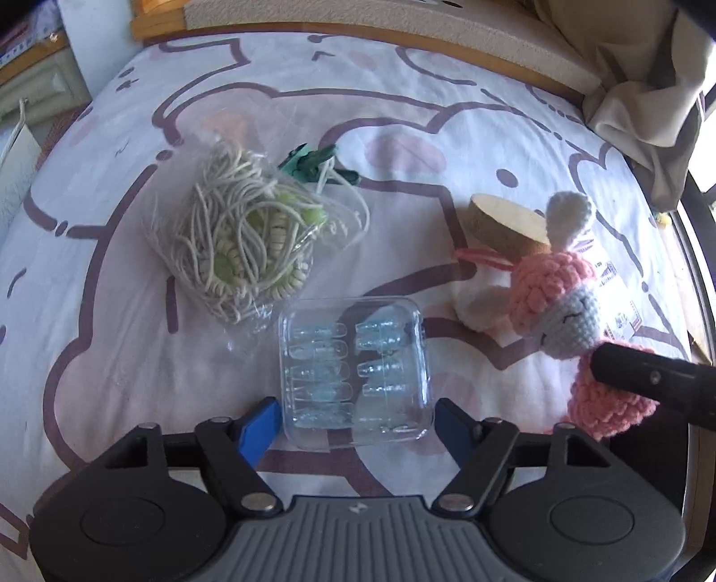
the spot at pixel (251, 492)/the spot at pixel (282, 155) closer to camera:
the spot at pixel (251, 492)
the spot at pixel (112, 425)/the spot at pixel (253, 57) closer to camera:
the spot at pixel (112, 425)
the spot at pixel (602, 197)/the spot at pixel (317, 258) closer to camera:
the spot at pixel (317, 258)
